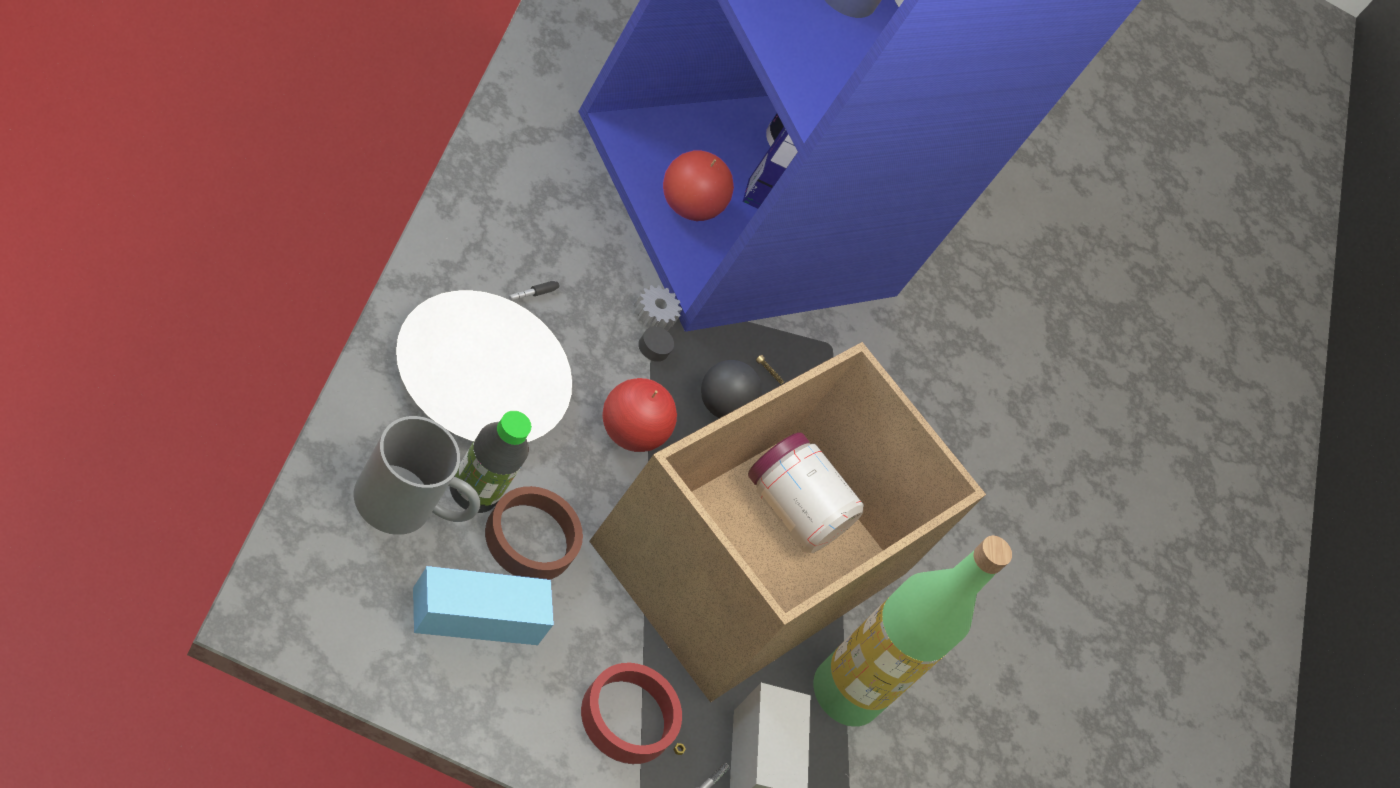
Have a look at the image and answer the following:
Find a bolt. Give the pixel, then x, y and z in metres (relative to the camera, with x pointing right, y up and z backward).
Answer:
(715, 776), at (0.015, -0.361, -1.973)

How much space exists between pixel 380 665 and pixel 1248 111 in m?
1.590

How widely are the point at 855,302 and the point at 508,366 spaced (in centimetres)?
45.8

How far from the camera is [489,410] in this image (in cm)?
210.4

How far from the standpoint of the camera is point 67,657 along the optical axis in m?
2.713

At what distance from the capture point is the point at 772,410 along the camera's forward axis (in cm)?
208.0

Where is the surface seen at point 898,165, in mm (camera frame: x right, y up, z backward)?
(203, 234, -2136)

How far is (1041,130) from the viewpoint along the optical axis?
270.3cm

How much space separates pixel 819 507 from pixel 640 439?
19.4cm

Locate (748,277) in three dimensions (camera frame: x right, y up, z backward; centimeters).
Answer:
(5.2, 12.4, -221.8)

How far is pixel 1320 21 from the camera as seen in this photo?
310.3 cm

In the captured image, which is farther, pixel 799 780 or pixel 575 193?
pixel 575 193

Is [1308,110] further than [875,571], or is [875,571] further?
[1308,110]

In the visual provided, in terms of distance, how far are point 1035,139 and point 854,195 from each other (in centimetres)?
61.2

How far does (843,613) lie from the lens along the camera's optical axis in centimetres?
213.8

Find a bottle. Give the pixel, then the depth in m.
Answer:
[905, 637], 1.947 m

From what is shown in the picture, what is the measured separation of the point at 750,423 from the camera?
206.3cm

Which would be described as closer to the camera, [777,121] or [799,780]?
[799,780]

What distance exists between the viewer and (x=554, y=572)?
6.617 feet
